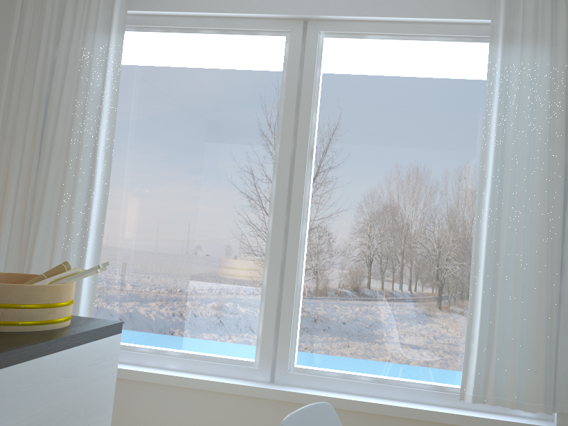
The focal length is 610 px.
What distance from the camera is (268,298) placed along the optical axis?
10.5 ft

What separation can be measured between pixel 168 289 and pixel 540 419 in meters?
1.97

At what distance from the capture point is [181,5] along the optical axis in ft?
11.0

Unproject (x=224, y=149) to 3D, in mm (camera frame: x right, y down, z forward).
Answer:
(-326, -348, 3339)

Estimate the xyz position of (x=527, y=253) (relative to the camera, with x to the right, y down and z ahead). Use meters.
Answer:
(1.13, 0.19, 2.81)

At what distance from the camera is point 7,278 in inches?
85.8

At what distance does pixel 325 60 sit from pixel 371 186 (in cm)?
73

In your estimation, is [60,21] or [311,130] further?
[60,21]

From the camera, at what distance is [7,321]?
6.07 feet

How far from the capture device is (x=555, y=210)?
2783 millimetres

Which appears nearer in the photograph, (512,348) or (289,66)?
(512,348)

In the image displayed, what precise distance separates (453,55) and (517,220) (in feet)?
3.02

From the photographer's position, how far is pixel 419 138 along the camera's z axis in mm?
3123

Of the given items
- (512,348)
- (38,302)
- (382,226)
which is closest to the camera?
(38,302)

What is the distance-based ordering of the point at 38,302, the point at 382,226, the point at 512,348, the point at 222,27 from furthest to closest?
the point at 222,27 → the point at 382,226 → the point at 512,348 → the point at 38,302

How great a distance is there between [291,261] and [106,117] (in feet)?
4.17

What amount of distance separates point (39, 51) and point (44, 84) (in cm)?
20

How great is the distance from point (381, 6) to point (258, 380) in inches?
79.9

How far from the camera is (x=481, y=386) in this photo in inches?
111

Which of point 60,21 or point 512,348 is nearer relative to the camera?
point 512,348

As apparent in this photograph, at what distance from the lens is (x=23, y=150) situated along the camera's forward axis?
3.40 metres

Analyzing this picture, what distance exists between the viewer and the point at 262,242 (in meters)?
3.27

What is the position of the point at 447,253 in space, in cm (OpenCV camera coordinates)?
(82, 20, 306)
